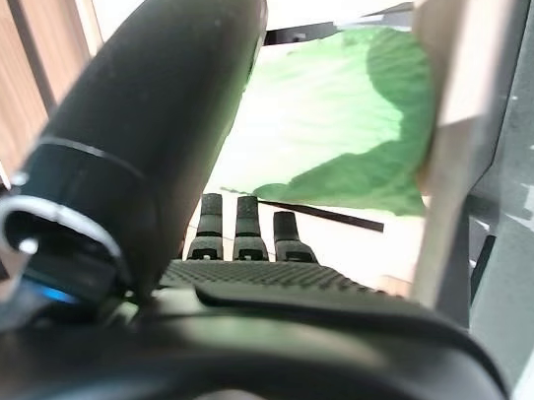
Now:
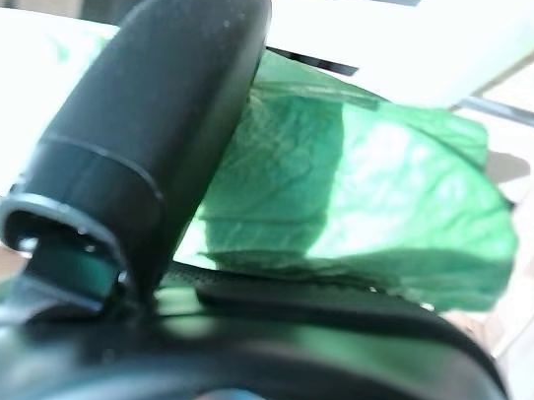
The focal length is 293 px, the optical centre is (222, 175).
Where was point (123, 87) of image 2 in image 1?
moved
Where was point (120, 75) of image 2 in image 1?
moved
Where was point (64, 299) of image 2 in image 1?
moved
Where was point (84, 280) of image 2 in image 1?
on the gripper
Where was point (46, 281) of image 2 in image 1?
on the gripper
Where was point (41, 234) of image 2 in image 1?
on the gripper
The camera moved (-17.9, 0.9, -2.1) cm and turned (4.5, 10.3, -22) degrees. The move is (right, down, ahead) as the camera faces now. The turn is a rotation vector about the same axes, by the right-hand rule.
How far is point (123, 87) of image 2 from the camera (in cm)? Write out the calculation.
Same point in image 1: it moved, so can't triangulate
Depth: about 5.7 cm
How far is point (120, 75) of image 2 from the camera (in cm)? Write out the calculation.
Same point in image 1: it moved, so can't triangulate
Depth: about 5.8 cm
